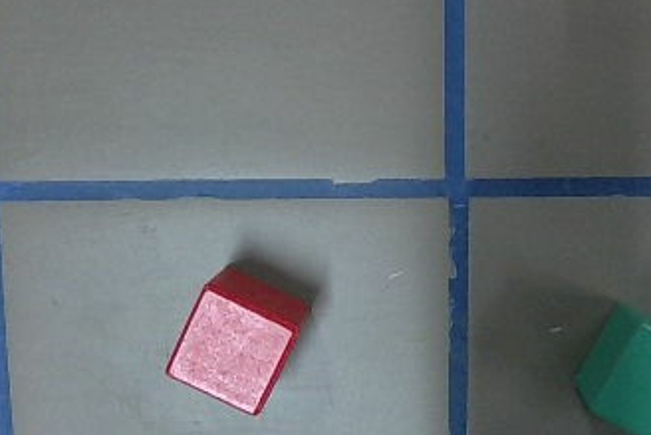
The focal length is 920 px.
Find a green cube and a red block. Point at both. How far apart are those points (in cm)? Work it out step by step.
Green cube: at (648, 382), depth: about 42.9 cm
Red block: at (243, 328), depth: about 42.3 cm
Gap in the image plane: about 18.9 cm
Depth gap = 42.9 - 42.3 = 0.6 cm
Distance = sqrt(gap in the image plane^2 + depth gap^2) = sqrt(18.9^2 + 0.6^2) = 18.9 cm
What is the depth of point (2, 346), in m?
0.48
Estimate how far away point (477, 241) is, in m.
0.47
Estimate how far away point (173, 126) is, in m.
0.46
